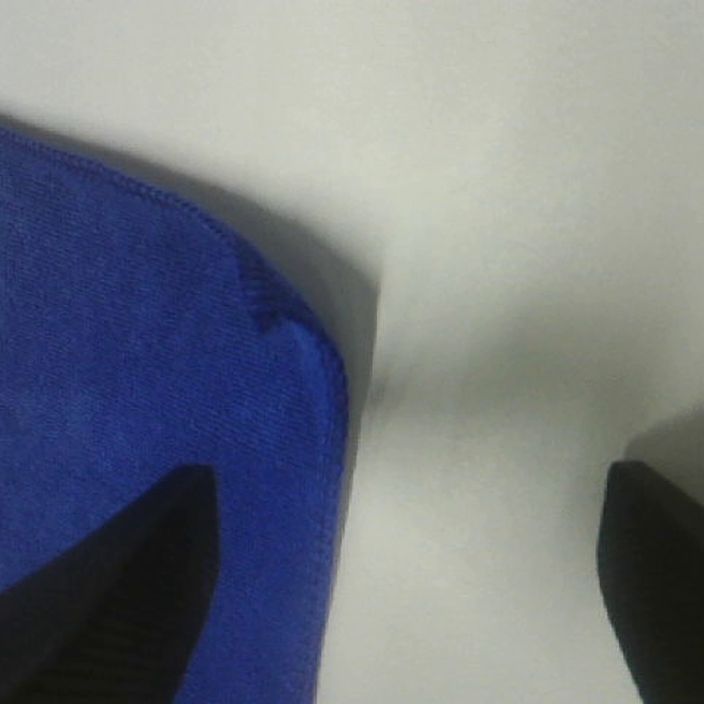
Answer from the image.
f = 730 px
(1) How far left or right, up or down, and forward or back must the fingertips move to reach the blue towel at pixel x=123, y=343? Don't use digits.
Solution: Sixty-seven millimetres left, five millimetres up and sixty-four millimetres forward.
